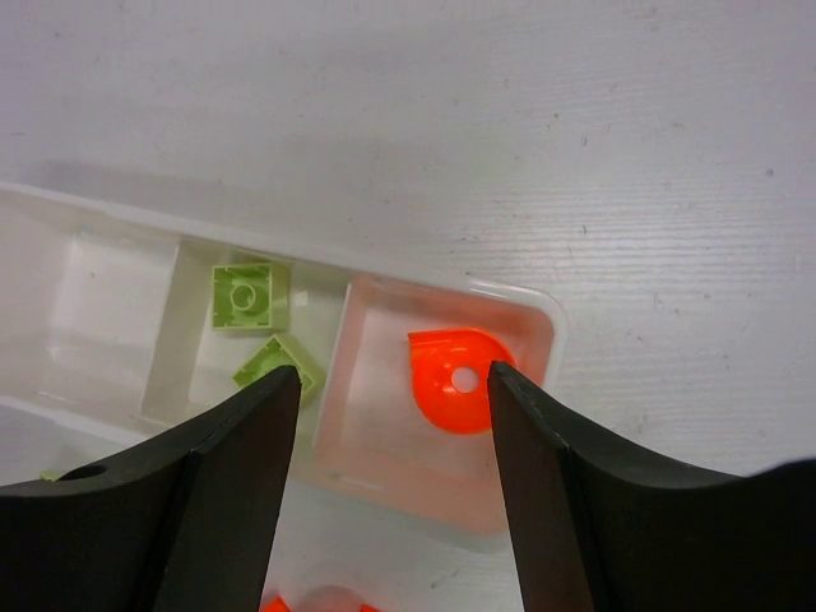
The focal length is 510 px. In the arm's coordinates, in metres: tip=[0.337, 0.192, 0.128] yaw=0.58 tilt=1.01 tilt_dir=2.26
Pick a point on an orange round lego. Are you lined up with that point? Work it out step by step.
Orange round lego: at (443, 353)
Spot straight below the gripper: (432, 374)
Error right in the image ≈ 0.005 m
Error up in the image ≈ 0.009 m
Image right, in the arm's axes = (cos(yaw), sin(yaw)) = (cos(0.58), sin(0.58)) = (0.836, 0.548)
Image up, in the arm's axes = (-sin(yaw), cos(yaw)) = (-0.548, 0.836)
Move = error right × image right + error up × image up = 0.005 × (0.836, 0.548) + 0.009 × (-0.548, 0.836) = (-0.001, 0.010) m
Goal = tip + move = (0.337, 0.192) + (-0.001, 0.010) = (0.336, 0.202) m
Distance to move = √((-0.001)² + 0.010²) = 0.010 m
Lined up (within 0.02 m)? 0.010 < 0.02, so yes
